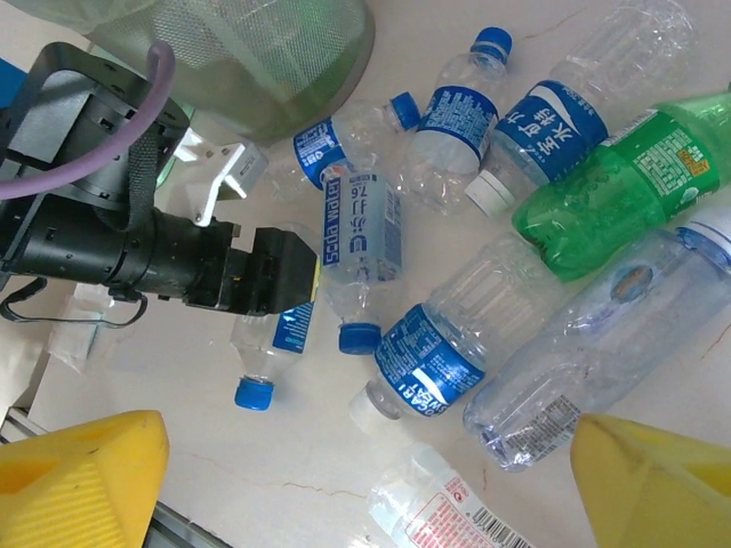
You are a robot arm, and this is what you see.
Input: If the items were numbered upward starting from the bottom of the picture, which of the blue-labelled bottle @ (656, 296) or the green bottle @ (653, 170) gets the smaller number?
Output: The blue-labelled bottle
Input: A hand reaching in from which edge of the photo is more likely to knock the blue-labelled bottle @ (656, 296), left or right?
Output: Right
